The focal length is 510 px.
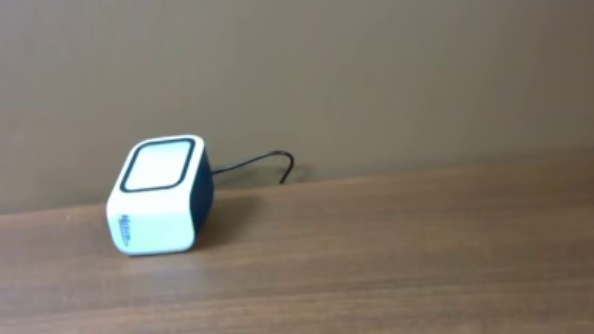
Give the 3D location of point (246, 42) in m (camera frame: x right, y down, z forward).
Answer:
(-0.057, -0.144, 0.601)

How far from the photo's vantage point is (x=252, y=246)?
516 millimetres

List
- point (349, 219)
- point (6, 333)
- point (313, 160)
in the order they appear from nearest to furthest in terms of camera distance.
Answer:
1. point (6, 333)
2. point (349, 219)
3. point (313, 160)

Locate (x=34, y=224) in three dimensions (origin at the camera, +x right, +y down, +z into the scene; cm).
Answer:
(-32.8, 7.4, 66.4)

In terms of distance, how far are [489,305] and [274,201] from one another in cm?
29.7

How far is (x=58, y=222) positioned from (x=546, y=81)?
0.621 m

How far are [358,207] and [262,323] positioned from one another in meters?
0.199

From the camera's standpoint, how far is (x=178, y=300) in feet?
1.484

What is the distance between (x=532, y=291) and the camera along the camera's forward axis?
0.376m

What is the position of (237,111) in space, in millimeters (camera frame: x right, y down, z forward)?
(-72, -68, 636)

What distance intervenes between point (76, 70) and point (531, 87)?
0.546 metres

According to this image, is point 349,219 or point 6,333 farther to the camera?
point 349,219

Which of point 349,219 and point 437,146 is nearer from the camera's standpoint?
point 349,219

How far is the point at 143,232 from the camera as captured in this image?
527mm

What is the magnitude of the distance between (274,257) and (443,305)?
0.574 ft

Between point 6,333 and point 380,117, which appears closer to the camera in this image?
point 6,333

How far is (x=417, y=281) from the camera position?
41.5 cm

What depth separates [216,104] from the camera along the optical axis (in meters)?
0.635

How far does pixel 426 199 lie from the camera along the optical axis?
0.544 m

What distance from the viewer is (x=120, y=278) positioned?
0.504 metres

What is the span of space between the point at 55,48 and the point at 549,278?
59.4 centimetres

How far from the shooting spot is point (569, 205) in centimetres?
48.2

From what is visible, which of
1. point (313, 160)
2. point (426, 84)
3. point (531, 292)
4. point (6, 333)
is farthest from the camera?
point (313, 160)
